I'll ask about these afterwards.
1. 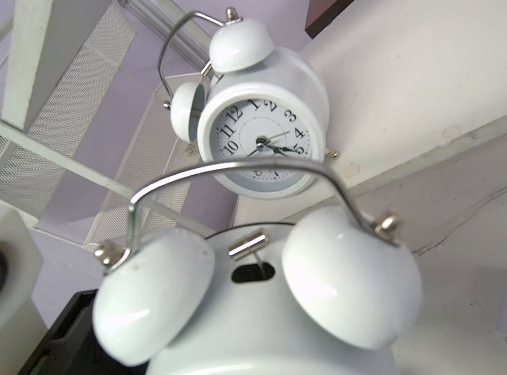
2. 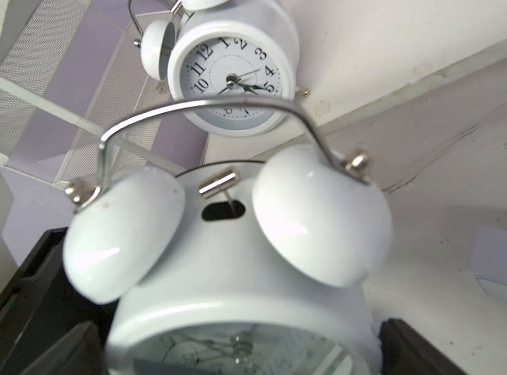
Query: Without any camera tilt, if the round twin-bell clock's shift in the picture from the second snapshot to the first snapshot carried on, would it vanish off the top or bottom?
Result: bottom
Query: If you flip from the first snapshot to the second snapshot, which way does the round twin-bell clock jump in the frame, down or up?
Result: up
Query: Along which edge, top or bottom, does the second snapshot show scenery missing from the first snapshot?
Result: bottom
